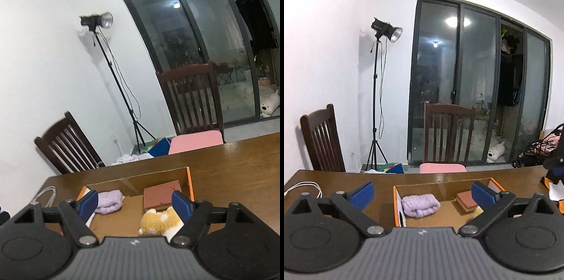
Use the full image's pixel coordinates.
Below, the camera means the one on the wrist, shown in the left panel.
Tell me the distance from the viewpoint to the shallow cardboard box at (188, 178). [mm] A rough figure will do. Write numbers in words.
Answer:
Three hundred sixty-eight millimetres
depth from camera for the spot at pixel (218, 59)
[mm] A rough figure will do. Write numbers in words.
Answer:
One thousand four hundred ninety-five millimetres
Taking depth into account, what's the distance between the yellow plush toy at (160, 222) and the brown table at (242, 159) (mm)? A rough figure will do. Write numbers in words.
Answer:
Three hundred twelve millimetres
